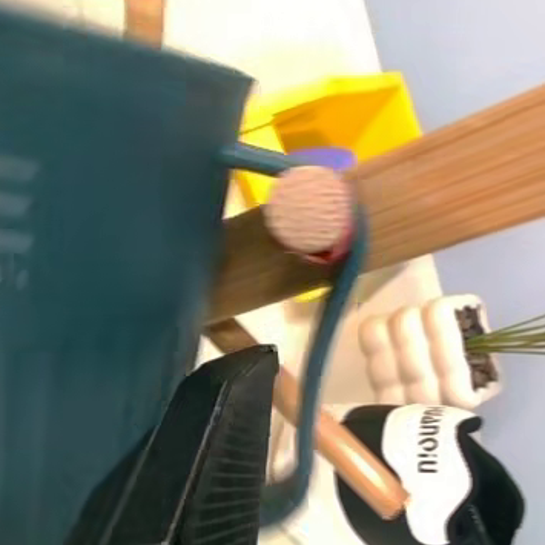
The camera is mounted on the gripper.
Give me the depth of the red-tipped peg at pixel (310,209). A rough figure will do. roughly 11cm
